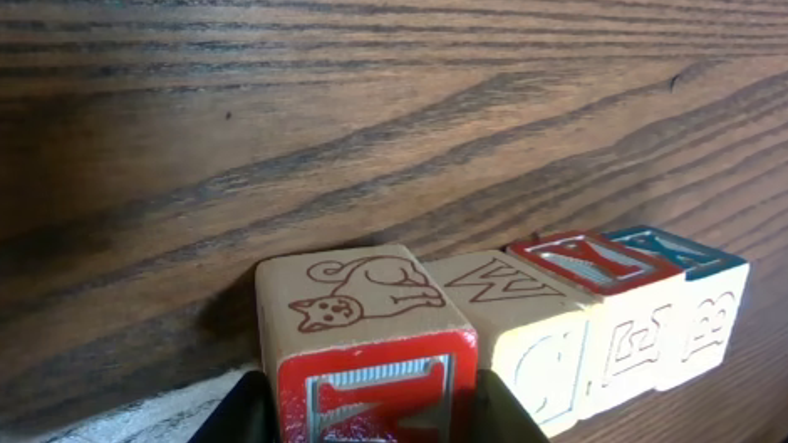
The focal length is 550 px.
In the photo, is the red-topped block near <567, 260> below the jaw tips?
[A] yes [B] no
B
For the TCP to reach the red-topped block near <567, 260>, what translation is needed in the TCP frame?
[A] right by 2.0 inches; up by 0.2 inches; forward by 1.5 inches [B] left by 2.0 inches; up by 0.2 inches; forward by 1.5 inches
A
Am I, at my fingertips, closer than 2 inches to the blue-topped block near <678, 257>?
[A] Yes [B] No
B
